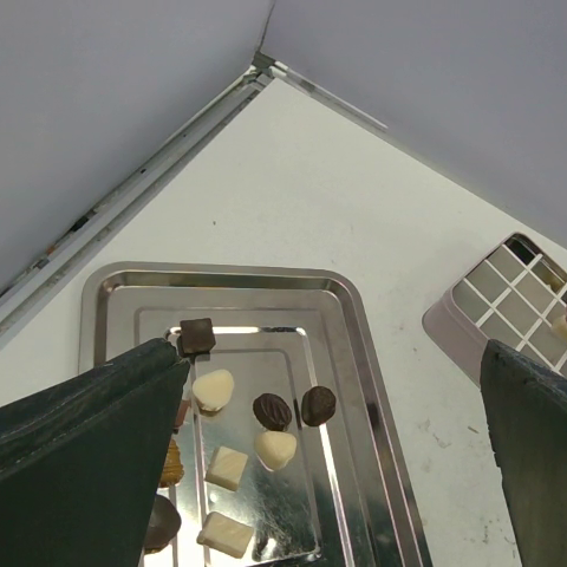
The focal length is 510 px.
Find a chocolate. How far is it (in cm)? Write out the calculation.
Pixel: (319, 398)
Opposite edges: (318, 386), (318, 425)
Size in pixels = 425 - 386 = 39 px
Actual size ~ 3.3 cm
Distance = focal length * actual size / size in pixels = 510 * 3.3 / 39 = 43.2 cm
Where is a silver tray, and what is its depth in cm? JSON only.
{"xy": [330, 513], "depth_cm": 40.8}
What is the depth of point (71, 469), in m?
0.091
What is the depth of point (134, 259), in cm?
47.1
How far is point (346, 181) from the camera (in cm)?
64.2
